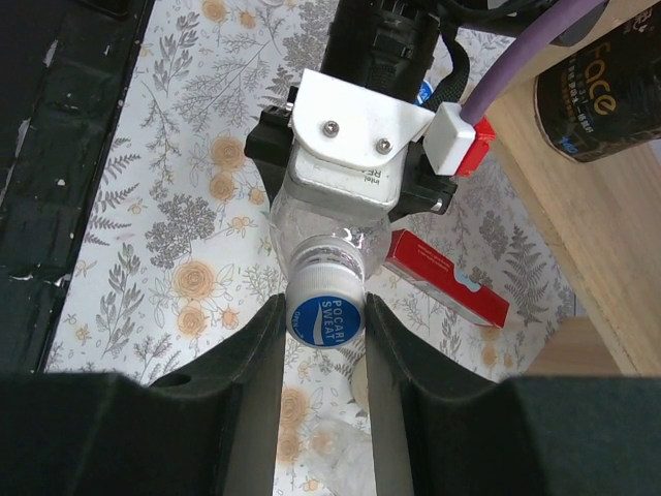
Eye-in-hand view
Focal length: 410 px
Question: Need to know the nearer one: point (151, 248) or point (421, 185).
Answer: point (421, 185)

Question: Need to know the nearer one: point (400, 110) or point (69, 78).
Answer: point (400, 110)

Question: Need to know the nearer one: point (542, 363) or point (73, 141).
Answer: point (73, 141)

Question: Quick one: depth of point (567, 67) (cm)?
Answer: 33cm

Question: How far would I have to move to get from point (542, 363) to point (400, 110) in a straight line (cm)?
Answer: 57cm

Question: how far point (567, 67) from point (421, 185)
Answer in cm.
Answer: 27cm

